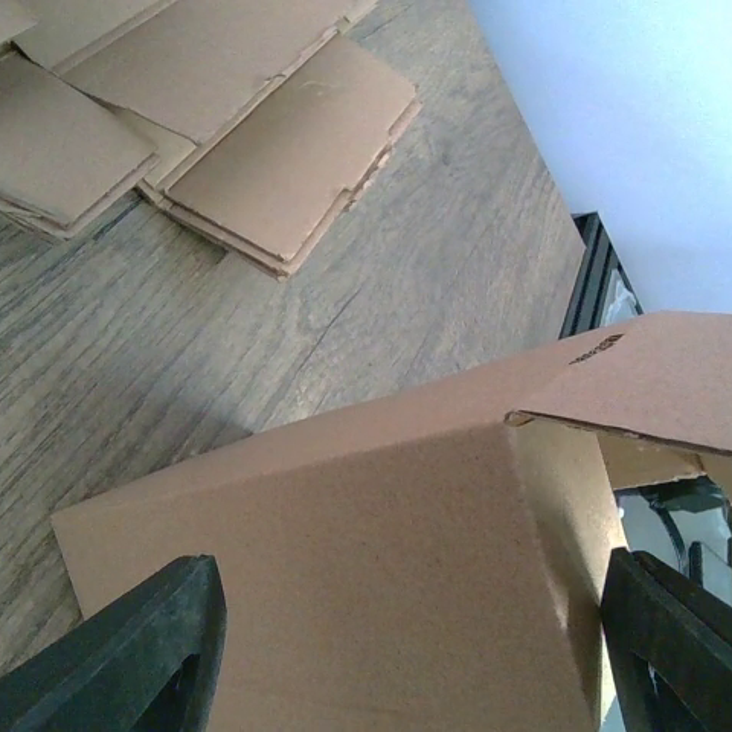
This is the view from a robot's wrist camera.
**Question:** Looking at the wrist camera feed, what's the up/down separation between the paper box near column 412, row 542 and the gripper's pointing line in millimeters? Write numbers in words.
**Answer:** up by five millimetres

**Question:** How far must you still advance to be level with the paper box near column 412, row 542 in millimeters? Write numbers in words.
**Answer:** five millimetres

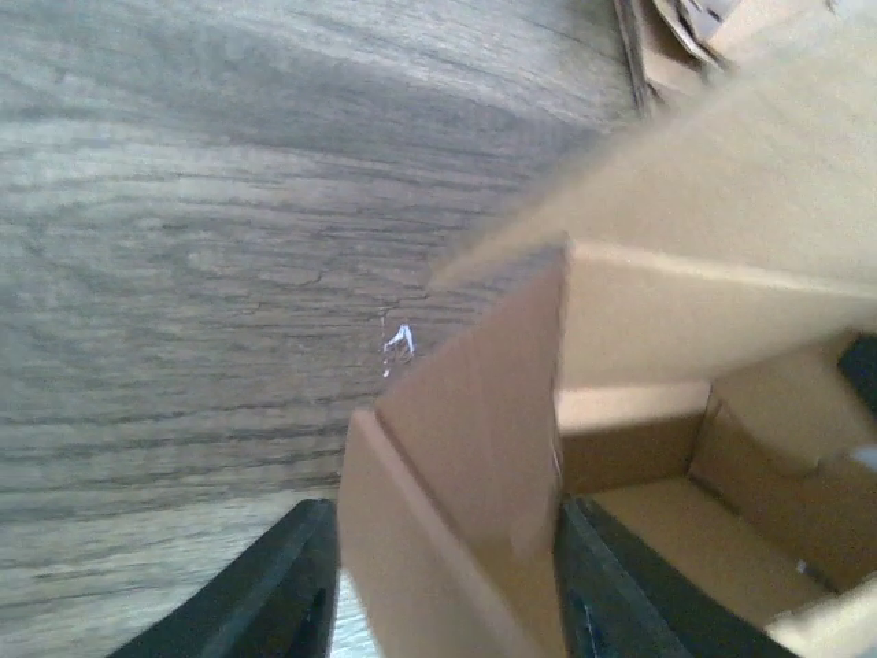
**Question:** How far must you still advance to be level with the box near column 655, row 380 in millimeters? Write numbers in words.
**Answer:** one hundred fifteen millimetres

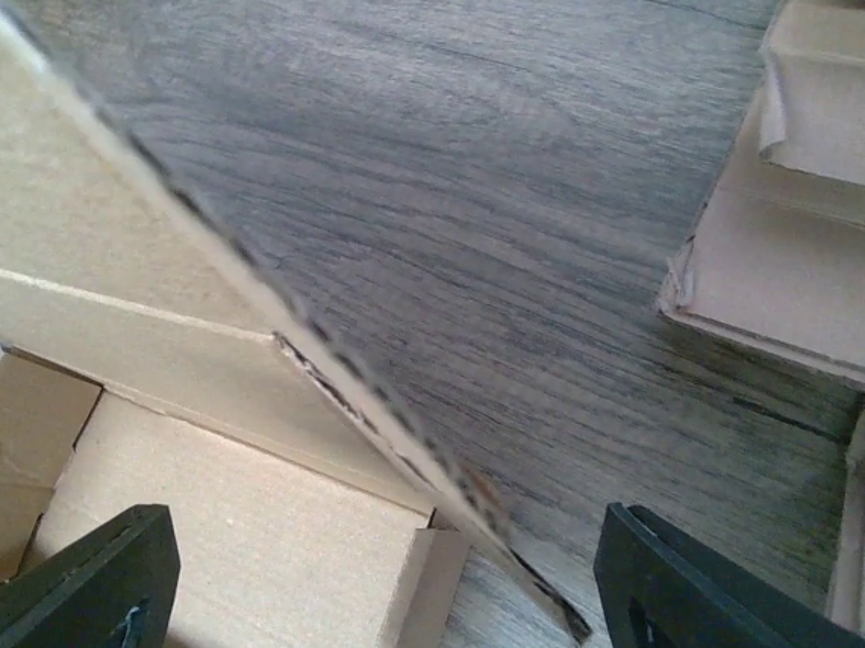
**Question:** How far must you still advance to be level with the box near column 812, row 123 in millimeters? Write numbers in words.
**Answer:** one hundred ten millimetres

